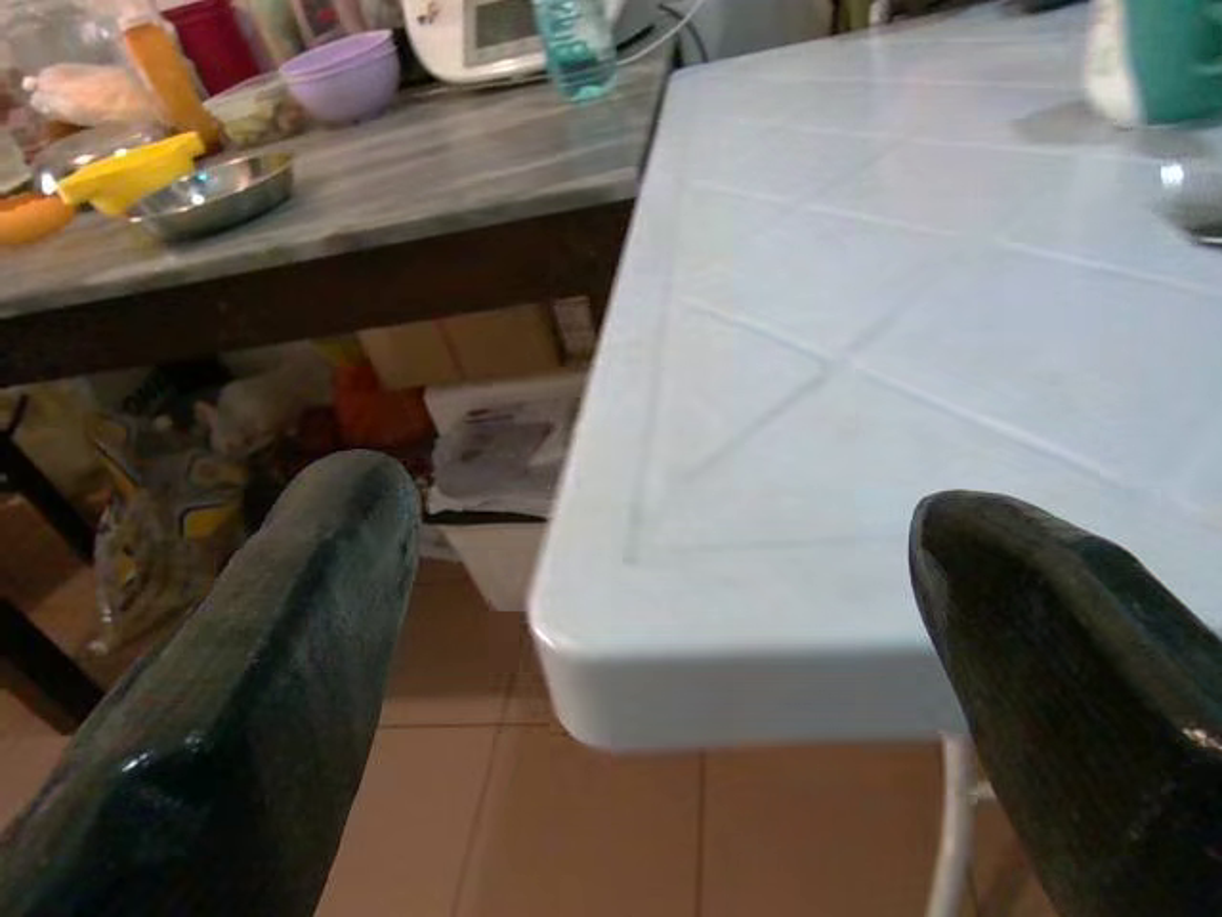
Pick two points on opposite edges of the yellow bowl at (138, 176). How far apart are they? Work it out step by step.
Real size ≈ 13.3 cm
Endpoints: (69, 204), (202, 151)
Apparent size = √((202 - 69)² + (204 - 151)²) = 143 px
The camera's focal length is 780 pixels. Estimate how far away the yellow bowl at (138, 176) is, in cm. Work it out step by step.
Depth = focal length × real size / apparent size = 780 × 13.3 / 143 = 72.5 cm
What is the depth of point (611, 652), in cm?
20.4
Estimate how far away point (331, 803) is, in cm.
7.5
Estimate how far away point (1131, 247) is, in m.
0.31
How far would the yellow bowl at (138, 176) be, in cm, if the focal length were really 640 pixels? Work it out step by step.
Depth = focal length × real size / apparent size = 640 × 13.3 / 143 = 59.5 cm
